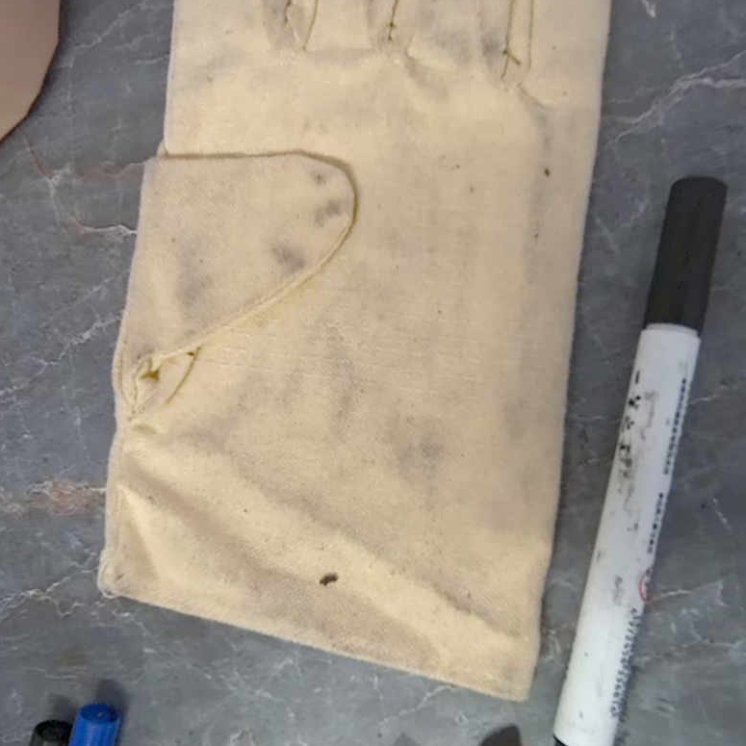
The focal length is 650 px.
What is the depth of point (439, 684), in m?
0.18
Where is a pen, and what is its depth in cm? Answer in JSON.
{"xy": [615, 597], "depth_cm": 15.4}
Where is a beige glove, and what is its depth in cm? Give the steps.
Location: (340, 364)
Endpoints: (138, 239), (574, 287)
Apparent span = √((574 - 138)² + (287 - 239)²) = 439 px
Real span ≈ 12.8 cm
Depth = focal length × real span / apparent span = 650 × 12.8 / 439 = 19.0 cm
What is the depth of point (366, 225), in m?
0.18
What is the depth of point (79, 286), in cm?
21.7
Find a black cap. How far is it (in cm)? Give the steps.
Location: (699, 195)
Endpoints: (673, 323), (700, 177)
Apparent span = √((700 - 673)² + (323 - 177)²) = 148 px
Real span ≈ 3.4 cm
Depth = focal length × real span / apparent span = 650 × 3.4 / 148 = 14.9 cm
